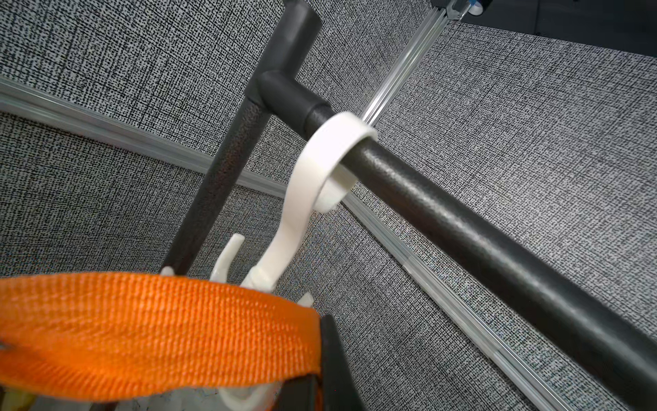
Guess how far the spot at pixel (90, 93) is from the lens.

around 316 mm

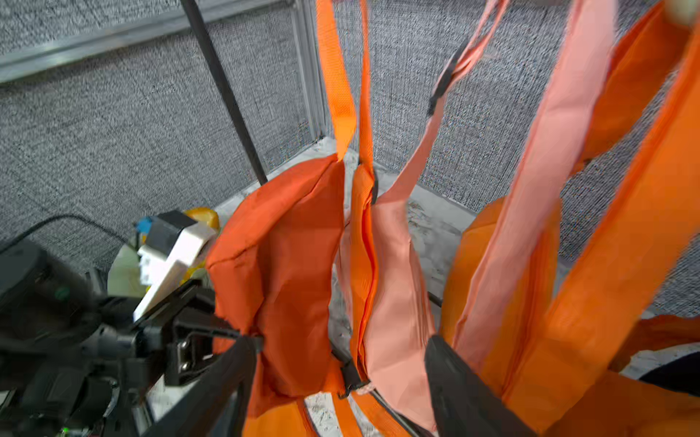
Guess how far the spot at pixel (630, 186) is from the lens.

around 91 mm

